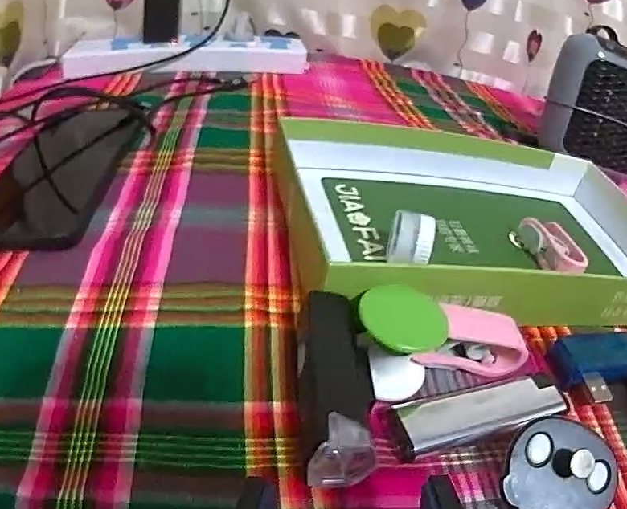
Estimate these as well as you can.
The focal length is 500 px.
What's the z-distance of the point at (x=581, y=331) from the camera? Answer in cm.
22.5
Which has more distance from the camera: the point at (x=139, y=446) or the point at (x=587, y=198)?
point at (x=587, y=198)
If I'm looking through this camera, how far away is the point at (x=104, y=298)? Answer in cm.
20.0
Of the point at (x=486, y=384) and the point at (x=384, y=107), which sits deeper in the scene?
point at (x=384, y=107)
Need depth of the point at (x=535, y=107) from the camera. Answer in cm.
59.6
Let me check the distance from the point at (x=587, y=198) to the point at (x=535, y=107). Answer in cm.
30.9
